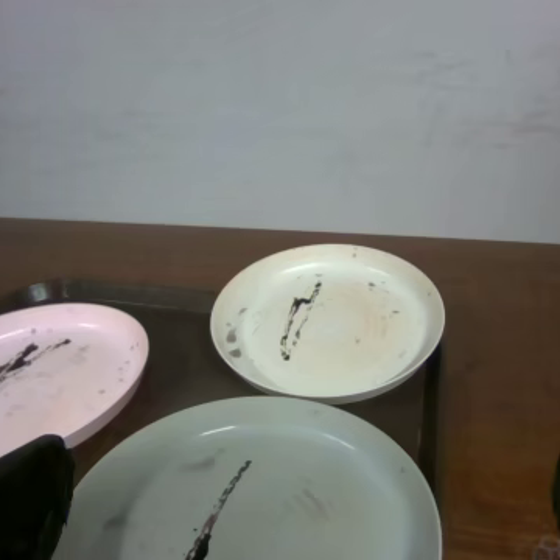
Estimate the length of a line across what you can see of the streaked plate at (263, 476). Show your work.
True size: about 19.1 cm
Opposite edges: (84, 478), (422, 478)
Size in the image = 422 - 84 = 338 px
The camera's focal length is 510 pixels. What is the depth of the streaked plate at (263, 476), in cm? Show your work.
Depth = focal length * true size / size in the image = 510 * 19.1 / 338 = 28.8 cm
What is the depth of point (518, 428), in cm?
33.7
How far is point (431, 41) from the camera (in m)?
0.529
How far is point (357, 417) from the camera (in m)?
0.315
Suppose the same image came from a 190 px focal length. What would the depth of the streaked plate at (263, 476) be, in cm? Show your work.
Depth = focal length * true size / size in the image = 190 * 19.1 / 338 = 10.7 cm
